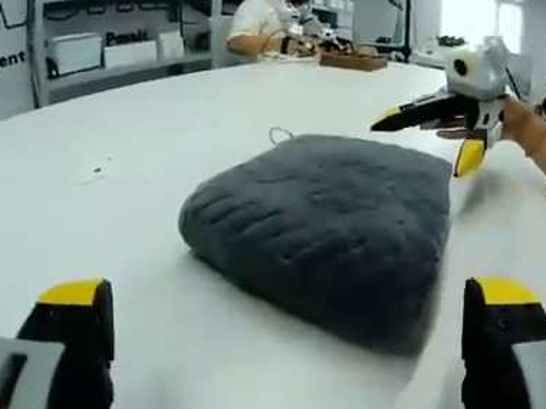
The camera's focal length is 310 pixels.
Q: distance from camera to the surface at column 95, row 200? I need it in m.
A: I'd say 0.292 m.
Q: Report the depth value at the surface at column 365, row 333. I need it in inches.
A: The surface at column 365, row 333 sits about 6.1 in away.
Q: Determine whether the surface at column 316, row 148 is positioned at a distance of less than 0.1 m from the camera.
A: Nope.
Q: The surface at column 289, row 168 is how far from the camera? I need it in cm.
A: I'd estimate 23.3 cm.
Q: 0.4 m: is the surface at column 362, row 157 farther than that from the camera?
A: Nope.
